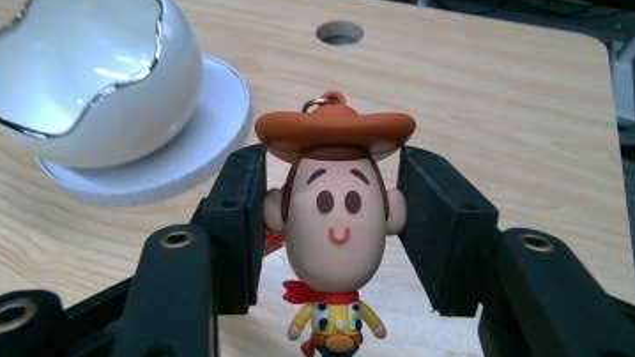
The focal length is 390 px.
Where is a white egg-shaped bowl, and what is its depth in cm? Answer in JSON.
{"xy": [91, 66], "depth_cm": 29.6}
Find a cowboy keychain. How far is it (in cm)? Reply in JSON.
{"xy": [335, 212], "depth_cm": 8.8}
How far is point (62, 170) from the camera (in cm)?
27.0
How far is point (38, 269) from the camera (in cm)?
23.6
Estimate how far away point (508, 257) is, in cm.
6.5
